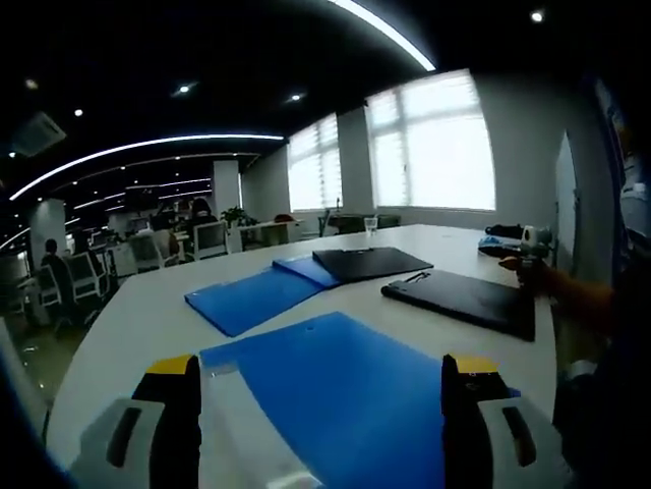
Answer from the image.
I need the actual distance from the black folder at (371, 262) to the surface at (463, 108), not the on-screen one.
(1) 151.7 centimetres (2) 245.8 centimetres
(2) 245.8 centimetres
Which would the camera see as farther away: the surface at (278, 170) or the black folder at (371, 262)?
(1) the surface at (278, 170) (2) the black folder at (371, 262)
(1) the surface at (278, 170)
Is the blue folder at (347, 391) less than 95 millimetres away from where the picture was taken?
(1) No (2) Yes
(1) No
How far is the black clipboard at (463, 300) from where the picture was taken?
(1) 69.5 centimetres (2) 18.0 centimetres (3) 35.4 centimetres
(3) 35.4 centimetres
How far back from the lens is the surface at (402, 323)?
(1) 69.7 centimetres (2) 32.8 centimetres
(2) 32.8 centimetres
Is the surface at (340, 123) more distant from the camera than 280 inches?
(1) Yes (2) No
(2) No
